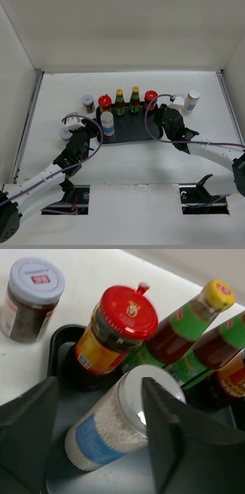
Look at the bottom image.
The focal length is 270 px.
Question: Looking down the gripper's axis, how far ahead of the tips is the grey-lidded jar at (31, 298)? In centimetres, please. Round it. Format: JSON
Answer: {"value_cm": 15}

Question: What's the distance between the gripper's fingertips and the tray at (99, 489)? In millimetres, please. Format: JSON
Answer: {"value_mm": 208}

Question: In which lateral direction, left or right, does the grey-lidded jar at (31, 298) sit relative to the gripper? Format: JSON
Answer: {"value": "left"}

